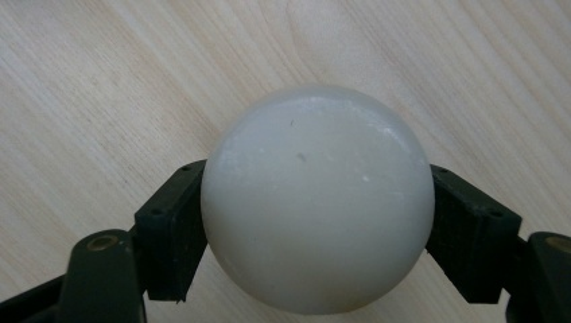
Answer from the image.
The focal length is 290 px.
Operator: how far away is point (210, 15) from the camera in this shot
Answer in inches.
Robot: Around 5.0 in.
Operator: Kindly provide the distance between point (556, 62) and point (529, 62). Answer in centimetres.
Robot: Around 1.2 cm.
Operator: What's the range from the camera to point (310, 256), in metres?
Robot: Around 0.074 m.
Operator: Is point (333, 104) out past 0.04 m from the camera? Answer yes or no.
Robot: Yes.
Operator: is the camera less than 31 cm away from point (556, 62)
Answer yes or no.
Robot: Yes.
